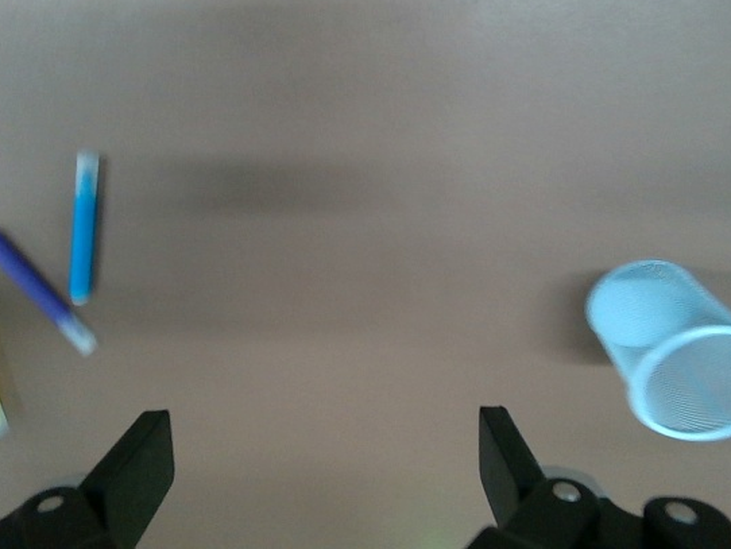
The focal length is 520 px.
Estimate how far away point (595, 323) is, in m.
0.41
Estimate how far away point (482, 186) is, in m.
0.38
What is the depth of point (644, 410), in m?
0.34
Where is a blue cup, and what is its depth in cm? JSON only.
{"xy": [703, 377], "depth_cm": 37.6}
